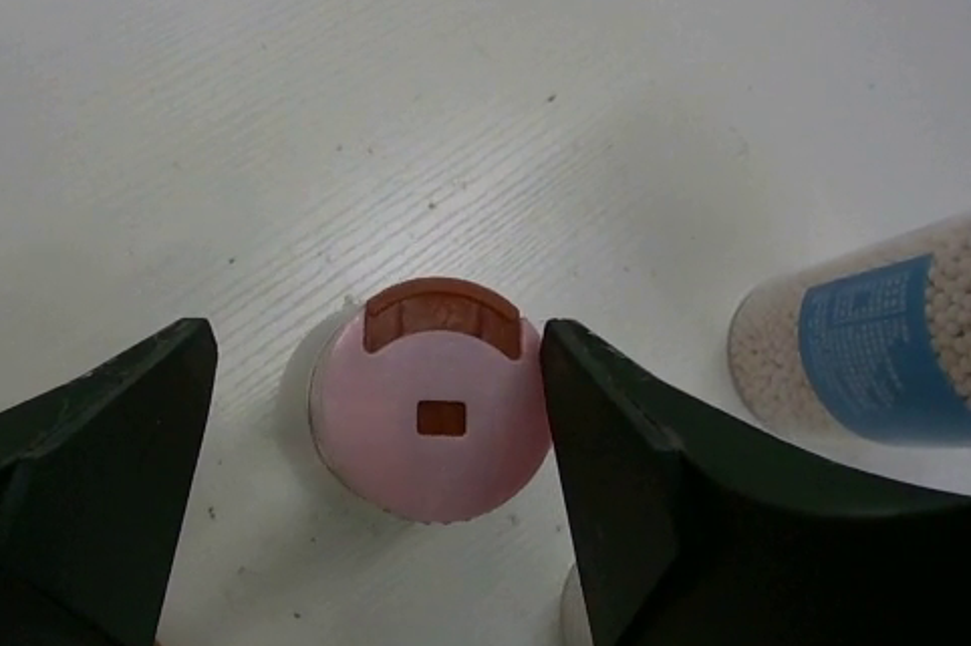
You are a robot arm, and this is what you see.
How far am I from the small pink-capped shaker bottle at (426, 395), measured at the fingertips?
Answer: 0.6 in
